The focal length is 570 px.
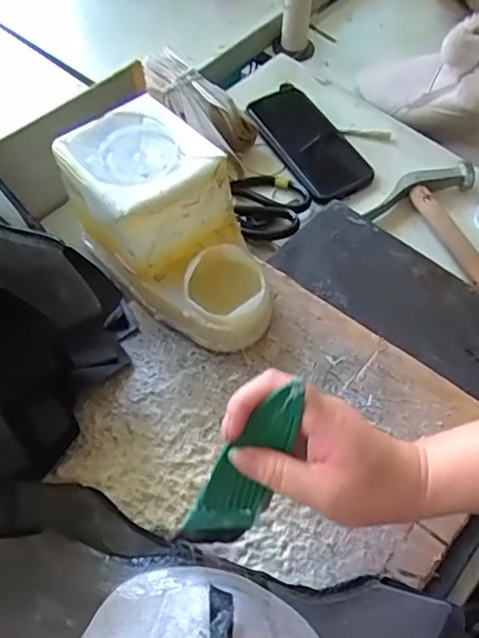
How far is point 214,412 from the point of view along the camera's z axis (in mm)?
475

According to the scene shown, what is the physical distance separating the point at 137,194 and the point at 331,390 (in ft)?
0.744

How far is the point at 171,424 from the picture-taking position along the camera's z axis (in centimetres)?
47.1

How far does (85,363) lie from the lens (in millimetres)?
483

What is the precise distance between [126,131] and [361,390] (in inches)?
11.67

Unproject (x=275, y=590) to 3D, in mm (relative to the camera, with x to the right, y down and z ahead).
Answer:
(24, 182, 377)

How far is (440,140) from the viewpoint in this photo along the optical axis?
2.226ft

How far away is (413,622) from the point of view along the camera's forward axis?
0.378 metres

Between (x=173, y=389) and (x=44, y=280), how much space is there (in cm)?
14.0

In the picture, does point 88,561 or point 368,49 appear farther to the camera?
point 368,49

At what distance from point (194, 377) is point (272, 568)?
0.167 m

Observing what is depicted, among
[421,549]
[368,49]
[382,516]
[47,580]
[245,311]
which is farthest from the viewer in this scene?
[368,49]

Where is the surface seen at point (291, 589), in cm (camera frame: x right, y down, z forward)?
(3.6, 18.6, 38.6)

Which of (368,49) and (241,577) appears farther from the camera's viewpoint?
(368,49)

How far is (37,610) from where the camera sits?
34.4 cm

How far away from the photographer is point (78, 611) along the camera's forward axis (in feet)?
1.133

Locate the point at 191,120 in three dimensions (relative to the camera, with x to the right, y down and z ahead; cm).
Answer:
(-5.0, -21.0, 61.6)

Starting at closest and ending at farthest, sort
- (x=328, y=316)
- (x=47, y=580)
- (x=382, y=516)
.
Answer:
1. (x=382, y=516)
2. (x=47, y=580)
3. (x=328, y=316)

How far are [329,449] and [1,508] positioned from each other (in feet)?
0.805

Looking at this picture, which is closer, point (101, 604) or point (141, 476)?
point (101, 604)

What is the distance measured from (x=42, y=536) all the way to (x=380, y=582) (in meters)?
0.239

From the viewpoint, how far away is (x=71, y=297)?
1.397ft

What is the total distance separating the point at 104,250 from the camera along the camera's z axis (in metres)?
0.532
